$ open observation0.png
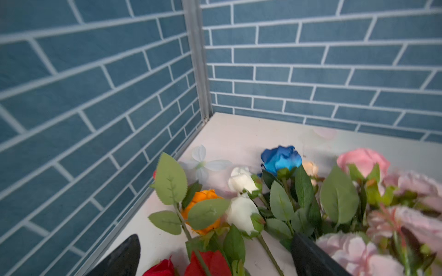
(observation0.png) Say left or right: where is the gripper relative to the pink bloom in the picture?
left
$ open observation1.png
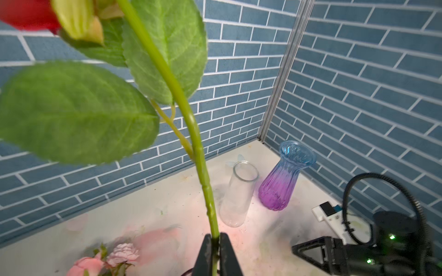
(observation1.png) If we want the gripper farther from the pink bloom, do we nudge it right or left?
right
